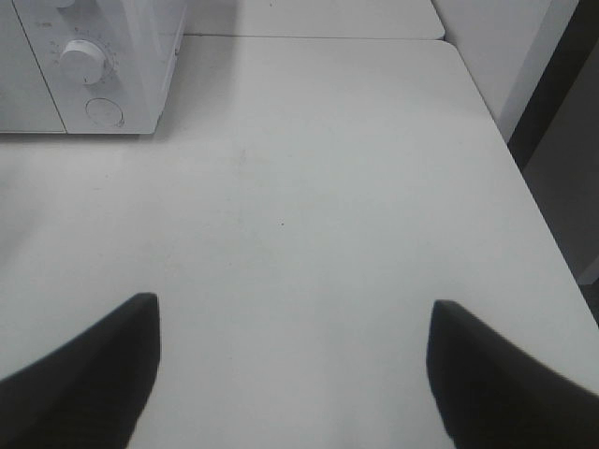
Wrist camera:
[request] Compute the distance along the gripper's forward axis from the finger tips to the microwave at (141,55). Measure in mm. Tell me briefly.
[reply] 370 mm ahead.
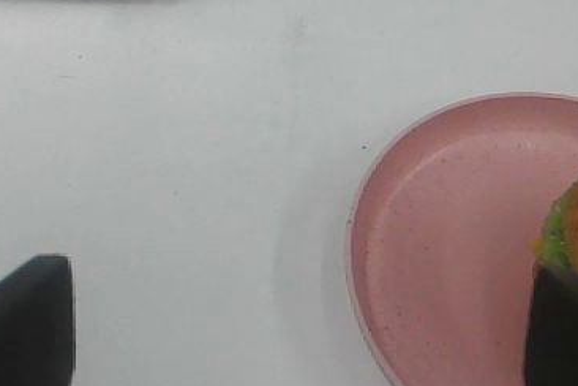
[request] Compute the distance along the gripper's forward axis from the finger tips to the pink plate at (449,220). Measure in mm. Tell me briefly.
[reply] 262 mm ahead.
